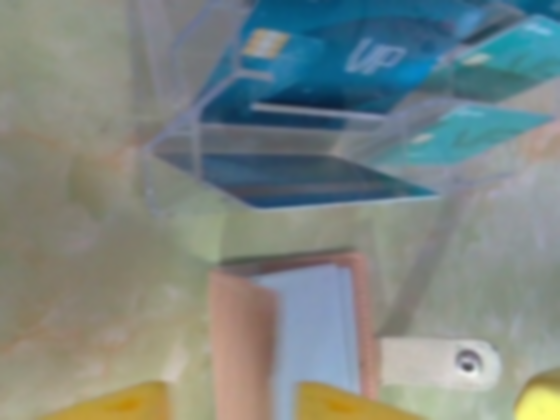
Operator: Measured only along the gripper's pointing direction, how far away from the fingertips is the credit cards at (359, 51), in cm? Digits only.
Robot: 7.9
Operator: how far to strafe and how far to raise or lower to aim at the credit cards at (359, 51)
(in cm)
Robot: 3.7 to the right, then 5.1 up
